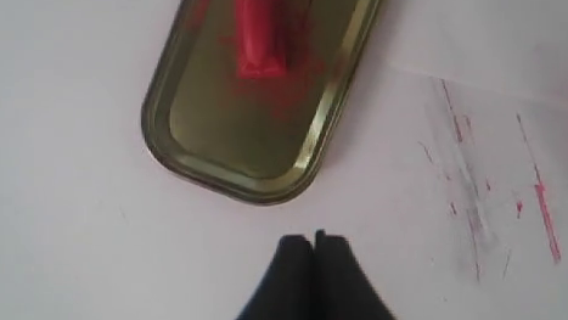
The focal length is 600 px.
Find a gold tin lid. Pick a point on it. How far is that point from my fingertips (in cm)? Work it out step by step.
Where the fingertips would meet: at (313, 280), depth ≈ 12.0 cm
Gold tin lid: at (246, 138), depth ≈ 28.1 cm
Forward = object depth − fingertip depth = 28.1 − 12.0 = 16.1 cm
Right of the fingertips ≈ -2.9 cm
Down from the fingertips ≈ -2.3 cm
Total distance = √(forward² + right² + down²) = √(16.1² + (-2.9)² + (-2.3)²) = 16.5 cm
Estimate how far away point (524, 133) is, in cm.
29.1
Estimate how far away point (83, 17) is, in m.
0.274
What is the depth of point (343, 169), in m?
0.286
